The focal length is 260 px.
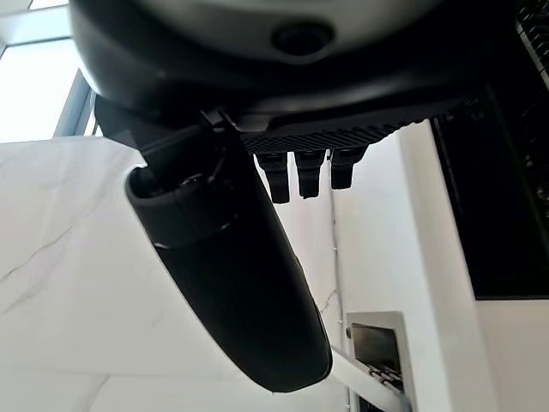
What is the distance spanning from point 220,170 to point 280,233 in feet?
0.071

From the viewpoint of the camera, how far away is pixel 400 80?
0.157 feet

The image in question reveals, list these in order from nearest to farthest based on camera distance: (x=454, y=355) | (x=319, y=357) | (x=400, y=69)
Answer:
1. (x=400, y=69)
2. (x=319, y=357)
3. (x=454, y=355)

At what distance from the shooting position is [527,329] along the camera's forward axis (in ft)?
0.790

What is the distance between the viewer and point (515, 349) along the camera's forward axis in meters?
0.233

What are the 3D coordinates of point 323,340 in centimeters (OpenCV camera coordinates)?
(1.4, 3.6, 7.3)

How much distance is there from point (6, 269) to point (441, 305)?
1239 millimetres

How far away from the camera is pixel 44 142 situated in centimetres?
107.6

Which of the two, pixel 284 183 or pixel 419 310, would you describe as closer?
pixel 284 183

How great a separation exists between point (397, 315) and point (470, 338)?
0.090 m

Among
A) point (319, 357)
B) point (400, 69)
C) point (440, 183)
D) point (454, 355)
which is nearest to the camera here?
point (400, 69)

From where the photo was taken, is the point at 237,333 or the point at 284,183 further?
the point at 284,183

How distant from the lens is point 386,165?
339mm

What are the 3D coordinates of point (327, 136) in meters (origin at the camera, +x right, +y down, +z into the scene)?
(0.014, -0.022, 0.072)

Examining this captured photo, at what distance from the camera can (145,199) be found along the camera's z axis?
0.166ft

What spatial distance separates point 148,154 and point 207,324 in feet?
0.137

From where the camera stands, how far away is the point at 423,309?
24.1 cm

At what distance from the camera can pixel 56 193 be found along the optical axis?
0.960 m

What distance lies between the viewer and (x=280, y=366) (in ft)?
0.225

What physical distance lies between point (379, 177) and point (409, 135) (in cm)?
8.3

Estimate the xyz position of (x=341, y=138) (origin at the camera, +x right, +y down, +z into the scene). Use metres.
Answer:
(0.019, -0.022, 0.076)

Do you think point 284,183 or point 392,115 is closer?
point 392,115

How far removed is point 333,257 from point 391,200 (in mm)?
481
